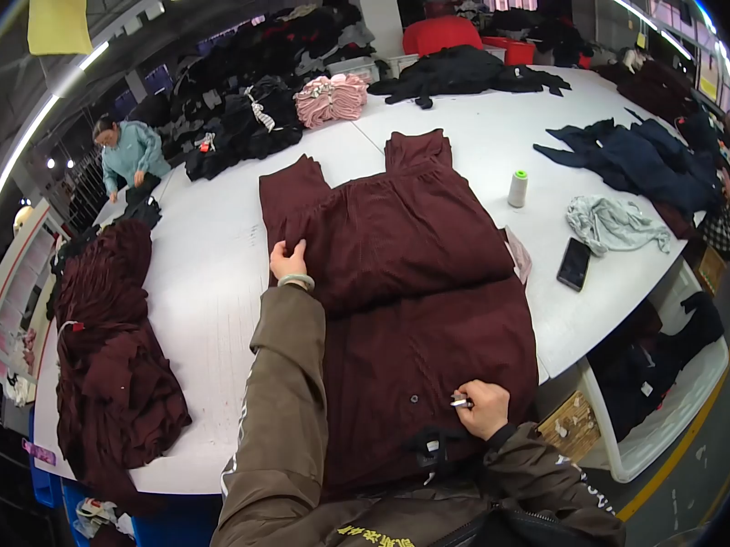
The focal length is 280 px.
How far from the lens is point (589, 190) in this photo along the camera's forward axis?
0.688 meters

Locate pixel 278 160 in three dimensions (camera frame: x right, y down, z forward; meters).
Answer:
(-0.410, -0.543, 1.221)

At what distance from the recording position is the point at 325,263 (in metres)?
0.569

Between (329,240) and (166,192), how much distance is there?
1.569 meters

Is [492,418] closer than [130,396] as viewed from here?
Yes

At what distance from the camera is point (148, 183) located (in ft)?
5.432

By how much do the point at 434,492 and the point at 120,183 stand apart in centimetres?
284.7

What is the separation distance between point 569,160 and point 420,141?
0.618m

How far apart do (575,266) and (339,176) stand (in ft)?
2.674

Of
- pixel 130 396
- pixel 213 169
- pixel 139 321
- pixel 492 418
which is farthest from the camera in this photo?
pixel 213 169

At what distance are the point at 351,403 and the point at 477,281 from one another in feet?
1.126

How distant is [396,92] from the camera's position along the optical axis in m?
1.480

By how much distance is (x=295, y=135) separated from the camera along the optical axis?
4.238 ft

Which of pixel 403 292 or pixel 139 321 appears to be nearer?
pixel 403 292

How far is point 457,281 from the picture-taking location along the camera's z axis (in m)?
0.547

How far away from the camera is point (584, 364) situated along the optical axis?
1.896ft

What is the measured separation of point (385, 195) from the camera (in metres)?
0.605

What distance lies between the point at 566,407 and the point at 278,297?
78.2 centimetres

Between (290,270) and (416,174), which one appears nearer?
(290,270)

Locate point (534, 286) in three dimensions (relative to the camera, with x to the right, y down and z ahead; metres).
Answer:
(0.403, 0.031, 0.578)

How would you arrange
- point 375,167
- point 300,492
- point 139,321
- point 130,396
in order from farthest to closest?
point 375,167 > point 139,321 > point 130,396 > point 300,492

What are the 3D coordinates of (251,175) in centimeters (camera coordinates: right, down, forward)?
(-53.5, -46.5, 120.2)

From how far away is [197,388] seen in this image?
58.2cm
